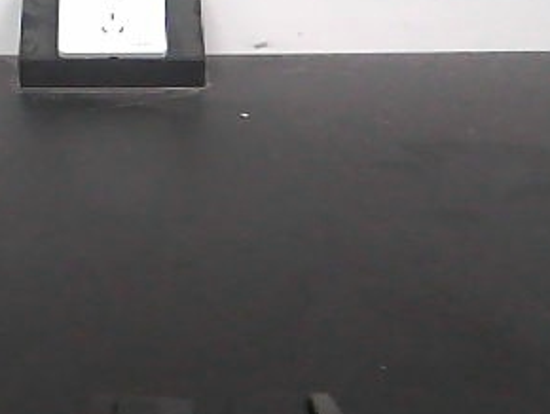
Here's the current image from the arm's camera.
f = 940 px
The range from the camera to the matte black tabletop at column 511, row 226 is 55.2 cm.
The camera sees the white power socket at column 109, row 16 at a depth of 74.2 cm.
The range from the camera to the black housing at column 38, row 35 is 72.9 cm.
